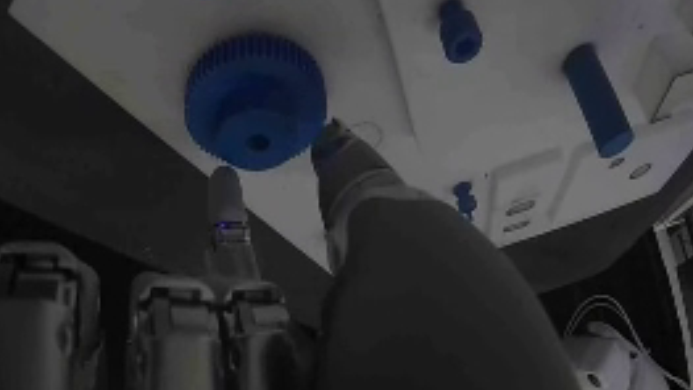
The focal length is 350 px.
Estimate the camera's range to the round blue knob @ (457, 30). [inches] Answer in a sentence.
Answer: The distance from the camera to the round blue knob @ (457, 30) is 3.9 in.
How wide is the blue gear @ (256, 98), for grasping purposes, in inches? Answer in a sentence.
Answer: The physical width of the blue gear @ (256, 98) comes out to 2.2 in.
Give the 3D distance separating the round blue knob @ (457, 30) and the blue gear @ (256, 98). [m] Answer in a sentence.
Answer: In the real scene, the round blue knob @ (457, 30) and the blue gear @ (256, 98) are separated by 0.073 m, point to point.
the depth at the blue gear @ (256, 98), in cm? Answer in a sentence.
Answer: Along the camera's viewing axis, the blue gear @ (256, 98) is 12.9 cm out.
